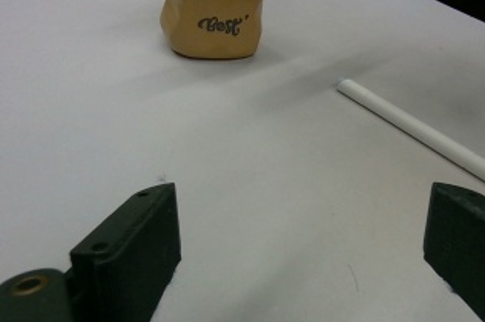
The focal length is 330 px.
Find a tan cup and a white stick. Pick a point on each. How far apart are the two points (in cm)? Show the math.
Tan cup: at (209, 20), depth ≈ 25.1 cm
White stick: at (456, 152), depth ≈ 23.8 cm
Gap across the image ≈ 20.6 cm
Depth gap = 25.1 - 23.8 = 1.3 cm
Straight-line distance = sqrt(gap across the image^2 + depth gap^2) = sqrt(20.6^2 + 1.3^2) = 20.6 cm
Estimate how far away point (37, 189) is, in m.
0.17
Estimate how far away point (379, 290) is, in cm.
16.4
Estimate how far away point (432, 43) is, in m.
0.39
